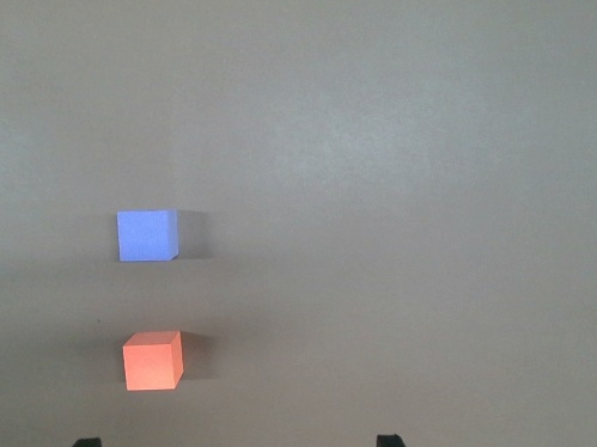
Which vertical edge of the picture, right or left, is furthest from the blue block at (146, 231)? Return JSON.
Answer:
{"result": "right"}
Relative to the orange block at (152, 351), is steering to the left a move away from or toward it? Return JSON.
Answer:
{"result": "toward"}
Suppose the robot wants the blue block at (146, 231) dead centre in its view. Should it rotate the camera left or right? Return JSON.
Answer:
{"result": "left"}
